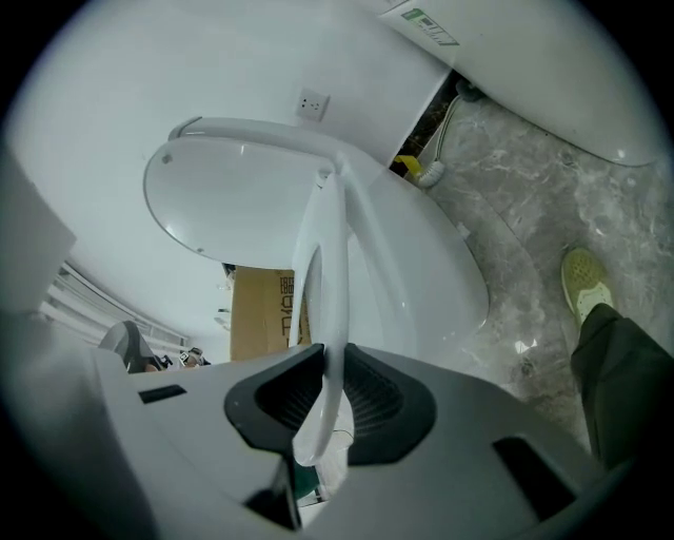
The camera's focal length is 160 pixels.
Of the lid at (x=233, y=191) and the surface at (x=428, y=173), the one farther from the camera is the surface at (x=428, y=173).
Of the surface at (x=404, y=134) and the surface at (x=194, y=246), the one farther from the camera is the surface at (x=404, y=134).
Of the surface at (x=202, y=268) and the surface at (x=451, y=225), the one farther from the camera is the surface at (x=202, y=268).
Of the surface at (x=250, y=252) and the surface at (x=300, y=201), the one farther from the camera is the surface at (x=250, y=252).
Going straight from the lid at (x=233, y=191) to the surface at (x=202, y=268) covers 0.895 meters.
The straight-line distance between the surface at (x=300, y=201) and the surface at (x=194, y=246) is 0.347 meters.
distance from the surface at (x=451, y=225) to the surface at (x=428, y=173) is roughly 0.212 meters
